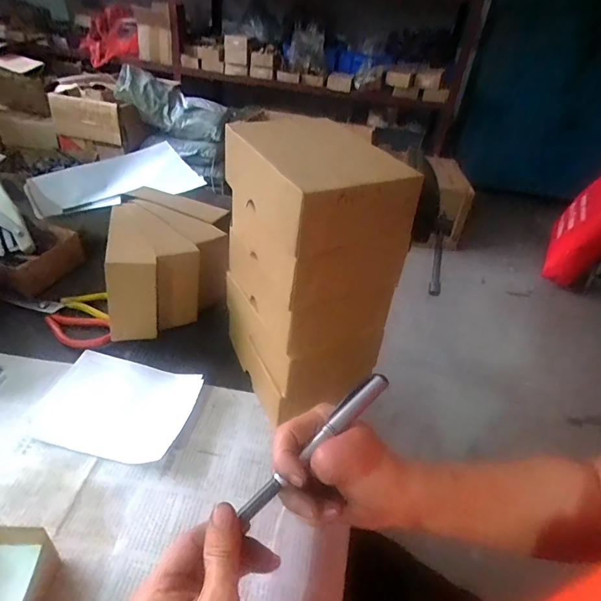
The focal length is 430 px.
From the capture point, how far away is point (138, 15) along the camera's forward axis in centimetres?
212.7

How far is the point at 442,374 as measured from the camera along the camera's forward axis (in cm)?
141.1

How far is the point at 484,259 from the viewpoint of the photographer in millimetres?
2559

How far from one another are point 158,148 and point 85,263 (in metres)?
0.25

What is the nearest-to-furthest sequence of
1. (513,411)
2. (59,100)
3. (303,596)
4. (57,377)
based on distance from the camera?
(303,596) → (57,377) → (513,411) → (59,100)

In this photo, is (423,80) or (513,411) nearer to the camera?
(513,411)

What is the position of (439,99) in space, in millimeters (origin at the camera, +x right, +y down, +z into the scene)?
(672, -970, 2064)

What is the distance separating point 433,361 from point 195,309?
1071mm

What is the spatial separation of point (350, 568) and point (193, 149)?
1892 millimetres

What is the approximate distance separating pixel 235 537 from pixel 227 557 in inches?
0.49

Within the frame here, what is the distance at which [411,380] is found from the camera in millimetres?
1386

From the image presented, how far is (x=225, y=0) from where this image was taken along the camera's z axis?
209.3 centimetres

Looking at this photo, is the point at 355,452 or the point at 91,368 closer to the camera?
the point at 355,452

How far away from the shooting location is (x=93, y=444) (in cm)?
43.9

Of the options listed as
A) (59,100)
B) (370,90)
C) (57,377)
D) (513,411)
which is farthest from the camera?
(370,90)

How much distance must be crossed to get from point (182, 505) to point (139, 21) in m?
2.44

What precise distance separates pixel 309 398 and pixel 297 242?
181 millimetres

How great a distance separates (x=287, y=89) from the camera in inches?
82.48

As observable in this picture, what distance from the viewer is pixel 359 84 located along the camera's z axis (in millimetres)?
2133

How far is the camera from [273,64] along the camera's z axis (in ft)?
6.64

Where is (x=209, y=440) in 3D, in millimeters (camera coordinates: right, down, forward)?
(-97, 149, 456)

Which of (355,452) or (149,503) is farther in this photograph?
(149,503)

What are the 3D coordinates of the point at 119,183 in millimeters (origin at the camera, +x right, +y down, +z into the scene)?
(-338, -217, 796)
